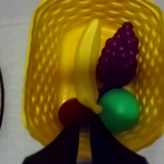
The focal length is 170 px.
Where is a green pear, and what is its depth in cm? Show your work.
Pixel: (118, 109)
Edge pixels: (112, 89), (126, 130)
Apparent size = √((126 − 112)² + (130 − 89)²) = 43 px
Real size ≈ 6.3 cm
Distance = focal length × real size ÷ apparent size = 170 × 6.3 ÷ 43 = 24.9 cm
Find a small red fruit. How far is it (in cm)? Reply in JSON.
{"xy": [70, 111], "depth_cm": 25.9}
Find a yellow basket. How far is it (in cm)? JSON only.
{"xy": [33, 65], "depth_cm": 21.4}
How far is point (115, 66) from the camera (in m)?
0.254
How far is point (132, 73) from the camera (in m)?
0.262
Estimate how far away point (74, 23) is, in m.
0.293
